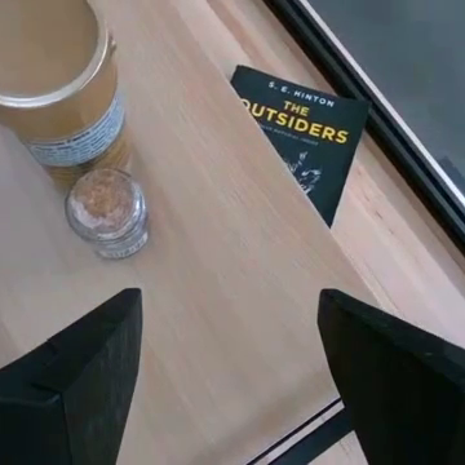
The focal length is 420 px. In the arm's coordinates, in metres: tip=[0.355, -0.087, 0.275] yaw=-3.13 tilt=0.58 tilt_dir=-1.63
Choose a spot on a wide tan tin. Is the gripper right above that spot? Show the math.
Wide tan tin: pixel (38, 84)
Spot straight below the gripper: (199, 319)
Offset right in the picture ≈ -0.066 m
Offset up in the picture ≈ 0.081 m
Picture right, in the arm's axes = (cos(yaw), sin(yaw)) = (cos(-3.13), sin(-3.13)) = (-1.000, -0.012)
Picture up, in the arm's axes = (-sin(yaw), cos(yaw)) = (0.012, -1.000)
Move = offset right × picture right + offset up × picture up = -0.066 × (-1.000, -0.012) + 0.081 × (0.012, -1.000) = (0.067, -0.080) m
Target = tip + move = (0.355, -0.087) + (0.067, -0.080) = (0.422, -0.167) m
Distance to move = √(0.067² + (-0.080)²) = 0.104 m
Lined up (within 0.02 m)? 0.104 ≥ 0.02, so no
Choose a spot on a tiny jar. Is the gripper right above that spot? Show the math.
Tiny jar: pixel (106, 213)
Spot straight below the gripper: (199, 319)
Offset right in the picture ≈ -0.047 m
Offset up in the picture ≈ 0.047 m
Picture right, in the arm's axes = (cos(yaw), sin(yaw)) = (cos(-3.13), sin(-3.13)) = (-1.000, -0.012)
Picture up, in the arm's axes = (-sin(yaw), cos(yaw)) = (0.012, -1.000)
Move = offset right × picture right + offset up × picture up = -0.047 × (-1.000, -0.012) + 0.047 × (0.012, -1.000) = (0.048, -0.046) m
Target = tip + move = (0.355, -0.087) + (0.048, -0.046) = (0.403, -0.133) m
Distance to move = √(0.048² + (-0.046)²) = 0.066 m
Lined up (within 0.02 m)? 0.066 ≥ 0.02, so no
